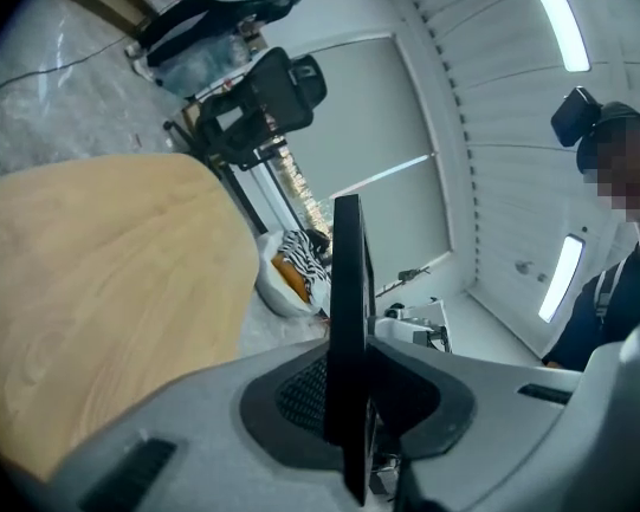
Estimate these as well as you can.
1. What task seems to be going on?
A person wearing a head-mounted device seems to be handling a gripper near a wooden table, but the exact task isn't clear.
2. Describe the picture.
A tilted wide-angle view shows a room with a light wooden surface, a black chair, a covered window, bright ceiling lights and a person in dark clothing, with a grey and black gripper in front.
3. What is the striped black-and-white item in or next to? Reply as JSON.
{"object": "striped black-and-white item", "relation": "in", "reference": "white bag or bin"}
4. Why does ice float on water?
Ice floats because it is less dense than liquid water.
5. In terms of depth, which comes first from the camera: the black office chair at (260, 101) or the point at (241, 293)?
the point at (241, 293)
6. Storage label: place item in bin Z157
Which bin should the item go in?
Bin Z157
